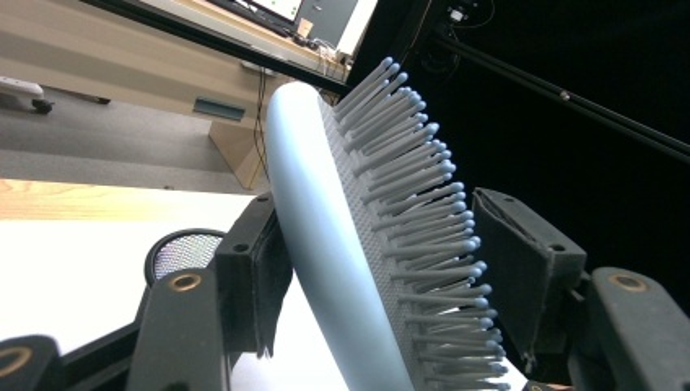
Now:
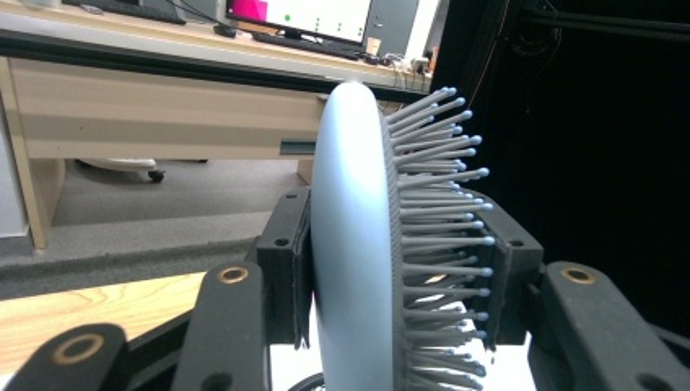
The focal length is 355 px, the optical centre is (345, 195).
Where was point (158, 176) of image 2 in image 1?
[45, 107]
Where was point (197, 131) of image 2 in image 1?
[104, 67]
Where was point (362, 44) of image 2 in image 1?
[293, 23]
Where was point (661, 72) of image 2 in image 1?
[516, 109]
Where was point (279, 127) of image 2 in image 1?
[194, 84]
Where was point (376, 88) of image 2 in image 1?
[301, 70]
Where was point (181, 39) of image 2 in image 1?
out of view
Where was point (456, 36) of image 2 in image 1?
[376, 39]
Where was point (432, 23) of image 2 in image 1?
[367, 22]
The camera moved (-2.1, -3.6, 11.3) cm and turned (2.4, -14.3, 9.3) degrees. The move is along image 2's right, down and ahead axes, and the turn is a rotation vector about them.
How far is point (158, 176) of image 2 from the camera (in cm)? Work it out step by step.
In image 1: (45, 107)
Lens distortion: small
Without the rotation = (45, 107) rotated by (-2.4, 14.3, -9.3) degrees = (167, 170)
Parallax in x = 167 - 158 = 9 px, too small to triangulate
Estimated depth ~ 167.1 cm
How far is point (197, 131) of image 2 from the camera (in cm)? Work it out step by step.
In image 1: (104, 67)
Lens distortion: small
Without the rotation = (104, 67) rotated by (-2.4, 14.3, -9.3) degrees = (205, 127)
Parallax in x = 205 - 197 = 8 px, too small to triangulate
Estimated depth ~ 122.6 cm
